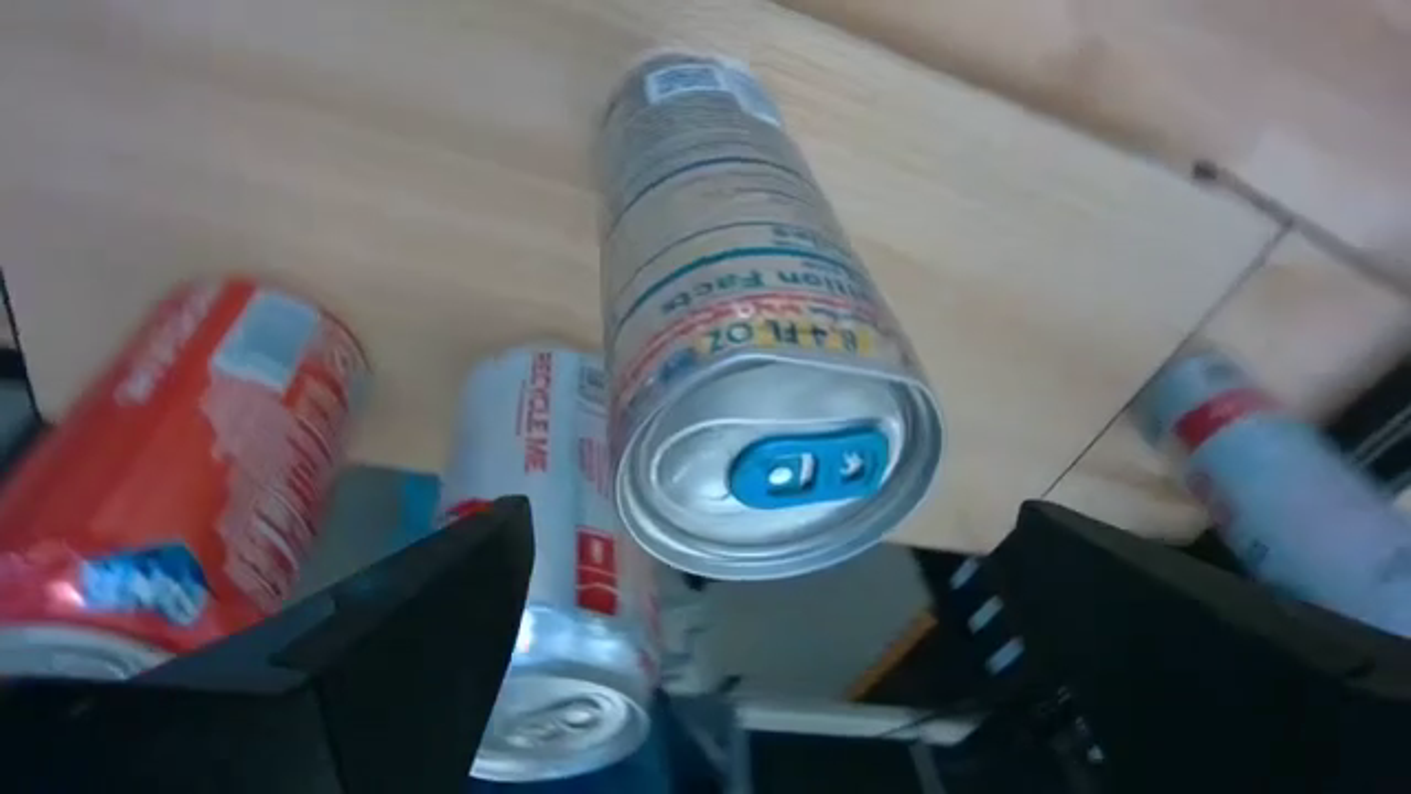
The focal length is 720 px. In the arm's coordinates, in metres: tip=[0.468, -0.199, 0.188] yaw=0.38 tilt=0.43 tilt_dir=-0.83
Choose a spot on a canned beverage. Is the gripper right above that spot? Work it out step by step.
Canned beverage: pixel (777, 411)
Going straight down, the gripper lands at: (769, 498)
Error right in the picture ≈ 0.001 m
Error up in the picture ≈ 0.018 m
Picture right, in the arm's axes = (cos(yaw), sin(yaw)) = (cos(0.38), sin(0.38)) = (0.929, 0.371)
Picture up, in the arm's axes = (-sin(yaw), cos(yaw)) = (-0.371, 0.929)
Move = error right × picture right + error up × picture up = 0.001 × (0.929, 0.371) + 0.018 × (-0.371, 0.929) = (-0.006, 0.017) m
Goal = tip + move = (0.468, -0.199) + (-0.006, 0.017) = (0.462, -0.182) m
Distance to move = √((-0.006)² + 0.017²) = 0.018 m
Lined up (within 0.02 m)? 0.018 < 0.02, so yes
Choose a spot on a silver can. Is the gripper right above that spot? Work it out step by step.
Silver can: pixel (1315, 530)
Going straight down, the gripper lands at: (769, 498)
Error right in the picture ≈ 0.248 m
Error up in the picture ≈ -0.148 m
Picture right, in the arm's axes = (cos(yaw), sin(yaw)) = (cos(0.38), sin(0.38)) = (0.929, 0.371)
Picture up, in the arm's axes = (-sin(yaw), cos(yaw)) = (-0.371, 0.929)
Move = error right × picture right + error up × picture up = 0.248 × (0.929, 0.371) + (-0.148) × (-0.371, 0.929) = (0.285, -0.045) m
Goal = tip + move = (0.468, -0.199) + (0.285, -0.045) = (0.753, -0.244) m
Distance to move = √(0.285² + (-0.045)²) = 0.289 m
Lined up (within 0.02 m)? 0.289 ≥ 0.02, so no
